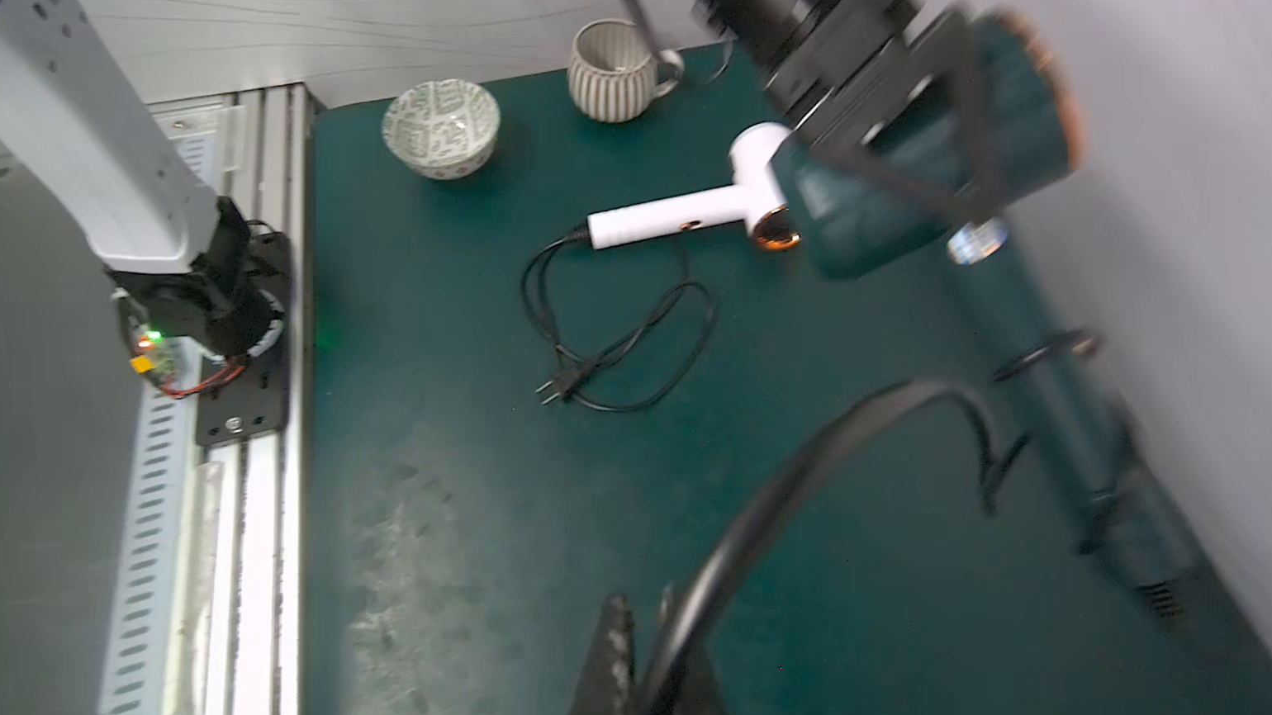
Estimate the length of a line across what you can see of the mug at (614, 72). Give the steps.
Actual span ~ 11.0 cm
Opposite edges: (573, 46), (655, 98)
Apparent span = sqrt((655 - 573)**2 + (98 - 46)**2) = 97 px
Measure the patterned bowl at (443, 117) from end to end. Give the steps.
Actual span ~ 11.6 cm
Opposite edges: (407, 164), (483, 88)
Apparent span = sqrt((483 - 407)**2 + (164 - 88)**2) = 107 px
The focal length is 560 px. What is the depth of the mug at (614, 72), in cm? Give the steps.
Distance = focal length * actual span / apparent span = 560 * 11.0 / 97 = 63.5 cm
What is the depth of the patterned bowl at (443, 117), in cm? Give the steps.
Distance = focal length * actual span / apparent span = 560 * 11.6 / 107 = 60.7 cm
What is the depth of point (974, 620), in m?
0.45
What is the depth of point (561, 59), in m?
0.74
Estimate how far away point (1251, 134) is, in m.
0.42
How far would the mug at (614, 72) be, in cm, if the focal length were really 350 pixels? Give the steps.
Distance = focal length * actual span / apparent span = 350 * 11.0 / 97 = 39.7 cm
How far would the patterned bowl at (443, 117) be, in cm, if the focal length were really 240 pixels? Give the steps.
Distance = focal length * actual span / apparent span = 240 * 11.6 / 107 = 26.0 cm
